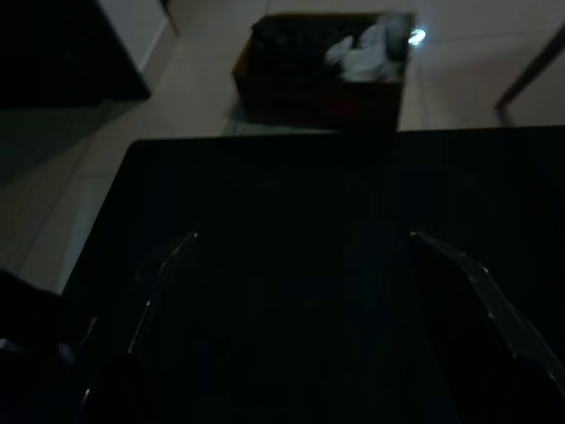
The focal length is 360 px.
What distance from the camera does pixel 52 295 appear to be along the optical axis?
0.736 m

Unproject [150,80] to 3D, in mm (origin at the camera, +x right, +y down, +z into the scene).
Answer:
(-465, -451, 1252)

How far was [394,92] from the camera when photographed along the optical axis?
2.865 ft

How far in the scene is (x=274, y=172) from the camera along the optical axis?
0.970 metres

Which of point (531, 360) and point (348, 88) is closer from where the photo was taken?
point (531, 360)

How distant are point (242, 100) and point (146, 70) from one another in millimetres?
440

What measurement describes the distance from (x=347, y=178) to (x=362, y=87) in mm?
227

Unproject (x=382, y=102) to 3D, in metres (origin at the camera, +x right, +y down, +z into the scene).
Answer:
(0.251, -0.271, 0.908)

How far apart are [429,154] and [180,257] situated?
3.100 ft

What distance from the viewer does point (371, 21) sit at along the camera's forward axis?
991mm

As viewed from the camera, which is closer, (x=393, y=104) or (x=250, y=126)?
(x=393, y=104)

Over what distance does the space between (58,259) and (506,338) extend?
3.565ft

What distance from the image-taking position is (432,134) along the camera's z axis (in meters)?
0.964

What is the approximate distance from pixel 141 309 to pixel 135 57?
1.310 meters

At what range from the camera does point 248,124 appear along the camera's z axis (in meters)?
1.097

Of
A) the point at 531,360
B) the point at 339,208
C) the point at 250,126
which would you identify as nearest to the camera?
the point at 531,360

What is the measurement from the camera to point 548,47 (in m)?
0.801

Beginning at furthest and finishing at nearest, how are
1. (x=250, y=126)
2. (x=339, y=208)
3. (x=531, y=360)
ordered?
(x=250, y=126)
(x=339, y=208)
(x=531, y=360)

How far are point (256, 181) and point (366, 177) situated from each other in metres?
0.289

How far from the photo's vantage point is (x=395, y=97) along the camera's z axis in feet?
2.903

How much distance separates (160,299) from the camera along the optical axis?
0.077m

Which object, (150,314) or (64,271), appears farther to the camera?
(64,271)

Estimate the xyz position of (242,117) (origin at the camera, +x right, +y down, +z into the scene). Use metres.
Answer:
(-0.129, -0.286, 1.120)
